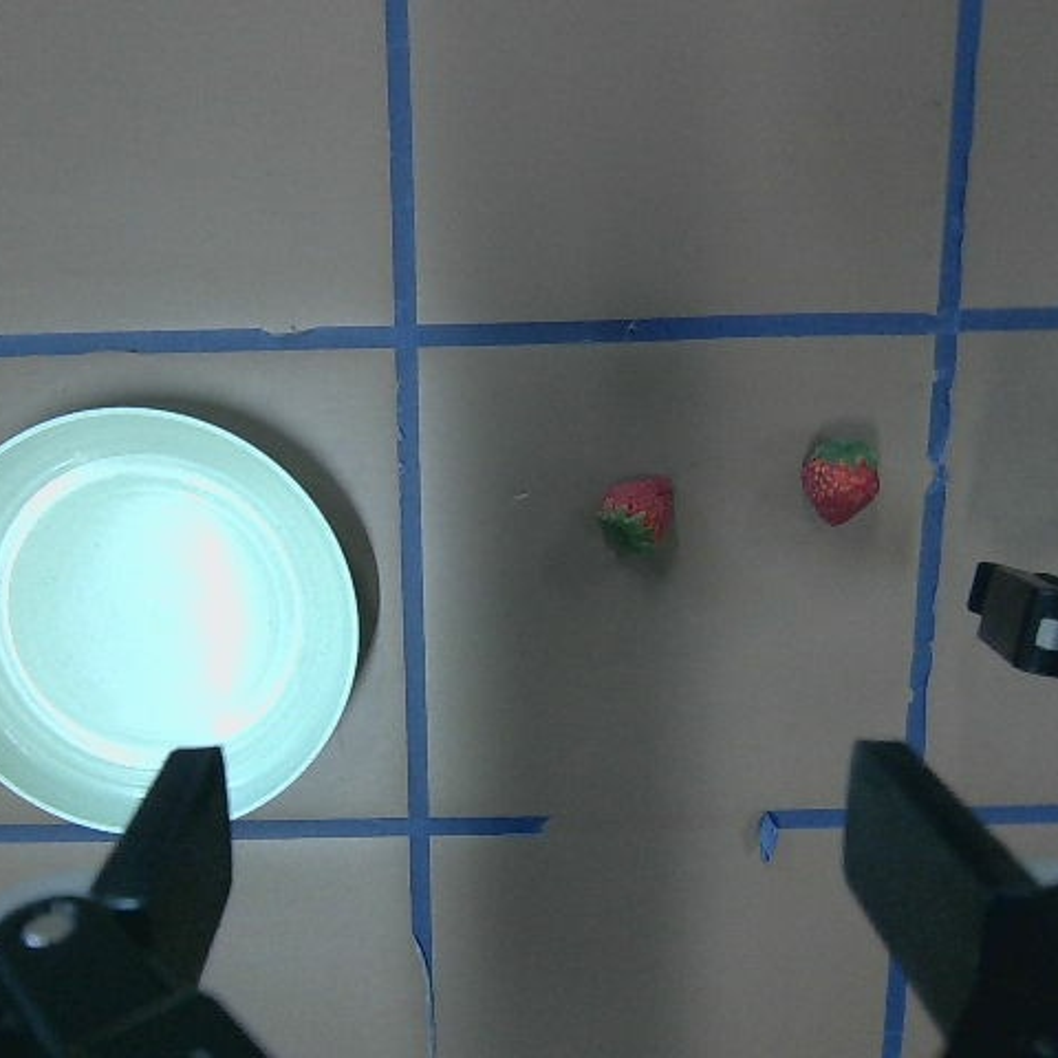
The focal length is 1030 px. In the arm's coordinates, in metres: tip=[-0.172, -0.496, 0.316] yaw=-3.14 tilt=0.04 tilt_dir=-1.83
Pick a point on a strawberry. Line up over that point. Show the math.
Strawberry: pixel (843, 468)
Going straight down, the gripper lands at: (495, 493)
Gap right in the image ~ 0.147 m
Gap up in the image ~ 0.013 m
Image right, in the arm's axes = (cos(yaw), sin(yaw)) = (cos(-3.14), sin(-3.14)) = (-1.000, -0.002)
Image up, in the arm's axes = (-sin(yaw), cos(yaw)) = (0.002, -1.000)
Move = gap right * image right + gap up * image up = 0.147 * (-1.000, -0.002) + 0.013 * (0.002, -1.000) = (-0.147, -0.013) m
Target = tip + move = (-0.172, -0.496) + (-0.147, -0.013) = (-0.319, -0.509) m
Distance to move = sqrt((-0.147)**2 + (-0.013)**2) = 0.148 m
Lined up before moving (within 0.02 m)? 0.148 >= 0.02, so no
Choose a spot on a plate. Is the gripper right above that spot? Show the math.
Plate: pixel (137, 594)
Going straight down, the gripper lands at: (495, 493)
Gap right in the image ~ -0.164 m
Gap up in the image ~ -0.045 m
Image right, in the arm's axes = (cos(yaw), sin(yaw)) = (cos(-3.14), sin(-3.14)) = (-1.000, -0.002)
Image up, in the arm's axes = (-sin(yaw), cos(yaw)) = (0.002, -1.000)
Move = gap right * image right + gap up * image up = -0.164 * (-1.000, -0.002) + (-0.045) * (0.002, -1.000) = (0.164, 0.045) m
Target = tip + move = (-0.172, -0.496) + (0.164, 0.045) = (-0.008, -0.451) m
Distance to move = sqrt(0.164**2 + 0.045**2) = 0.170 m
Lined up (within 0.02 m)? 0.170 >= 0.02, so no
